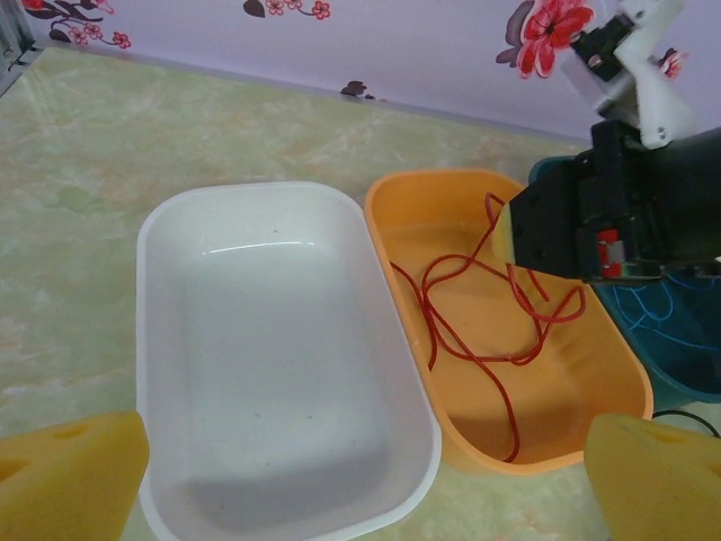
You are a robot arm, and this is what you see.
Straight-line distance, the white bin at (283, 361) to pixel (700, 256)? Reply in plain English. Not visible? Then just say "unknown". Close to 25.7 centimetres.
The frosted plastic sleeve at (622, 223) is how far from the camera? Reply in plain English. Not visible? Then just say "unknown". unknown
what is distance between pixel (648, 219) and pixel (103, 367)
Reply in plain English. ~33.5 centimetres
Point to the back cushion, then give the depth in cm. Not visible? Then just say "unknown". unknown
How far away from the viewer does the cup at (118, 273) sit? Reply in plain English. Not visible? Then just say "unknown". unknown
